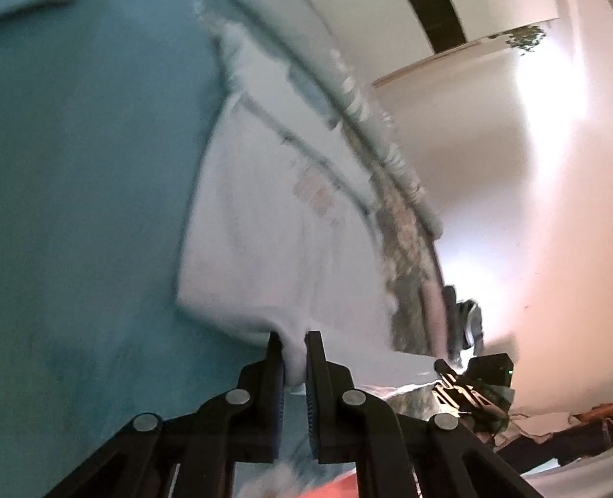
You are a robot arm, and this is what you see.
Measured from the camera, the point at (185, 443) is 6.0 cm away.
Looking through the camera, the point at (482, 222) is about 211.9 cm away.
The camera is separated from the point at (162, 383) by 13.4 cm.
